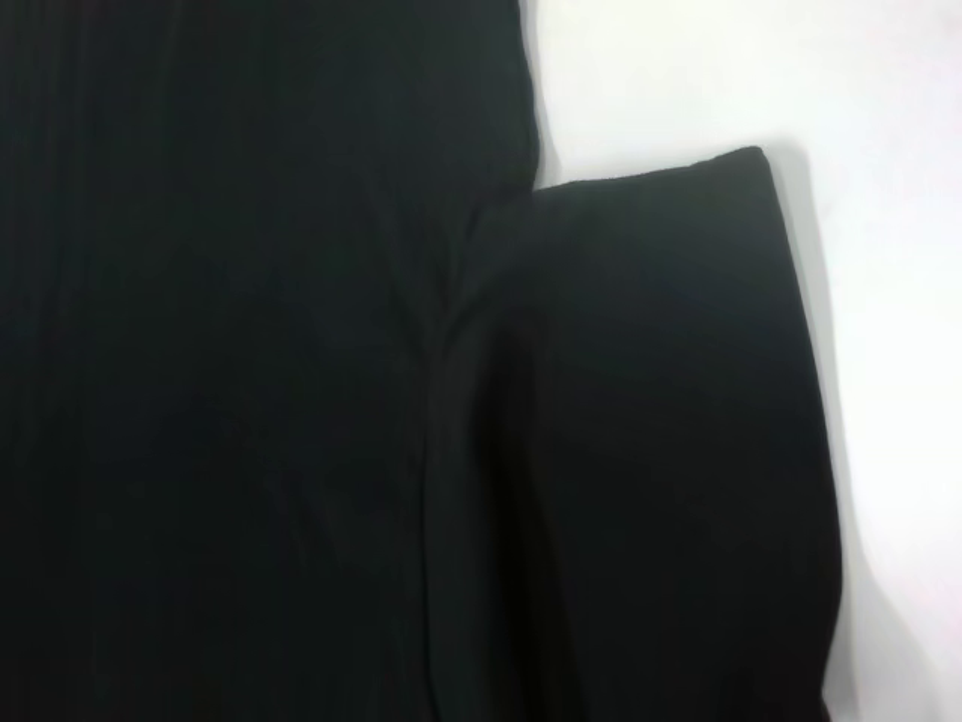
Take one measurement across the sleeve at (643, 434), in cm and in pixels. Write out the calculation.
Real size: about 11.5 cm
Endpoints: (433, 434), (827, 434)
Size in pixels = 827 - 433 = 394 px
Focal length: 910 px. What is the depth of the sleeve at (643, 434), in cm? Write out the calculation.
Depth = focal length * real size / size in pixels = 910 * 11.5 / 394 = 26.6 cm
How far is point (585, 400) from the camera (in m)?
0.258
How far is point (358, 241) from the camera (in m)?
0.321
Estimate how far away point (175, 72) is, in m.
0.410
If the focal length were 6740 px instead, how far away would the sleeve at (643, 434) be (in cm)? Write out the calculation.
Depth = focal length * real size / size in pixels = 6740 * 11.5 / 394 = 196.7 cm
